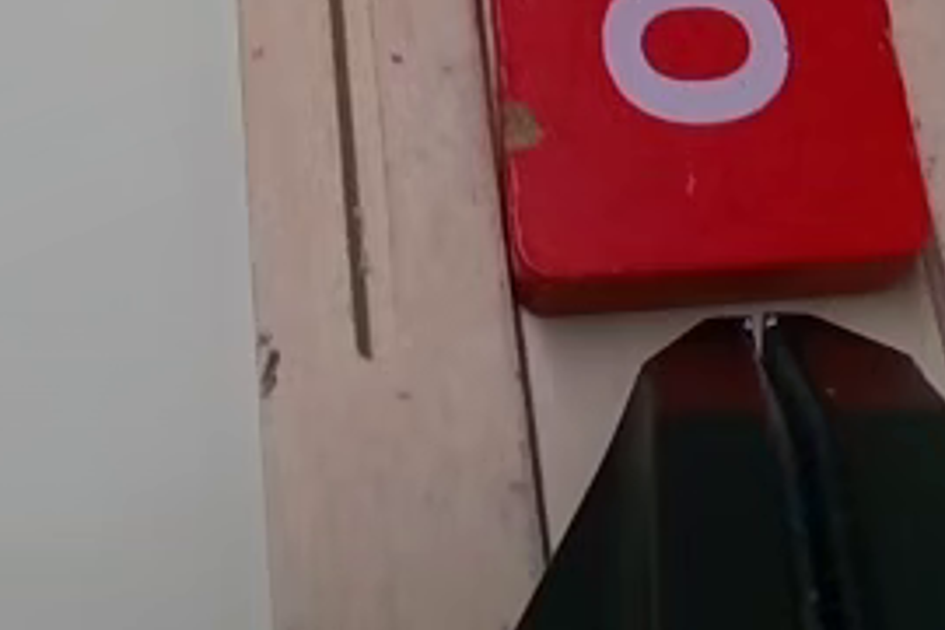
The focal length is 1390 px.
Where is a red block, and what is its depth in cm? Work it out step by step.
Pixel: (705, 127)
Edges: (503, 115), (901, 87)
Apparent size = √((901 - 503)² + (115 - 87)²) = 399 px
Actual size ≈ 2.9 cm
Distance from the camera = focal length · actual size / apparent size = 1390 · 2.9 / 399 = 10.1 cm
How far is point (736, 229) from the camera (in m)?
0.096
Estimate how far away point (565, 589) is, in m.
0.076
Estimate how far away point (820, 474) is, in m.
0.072
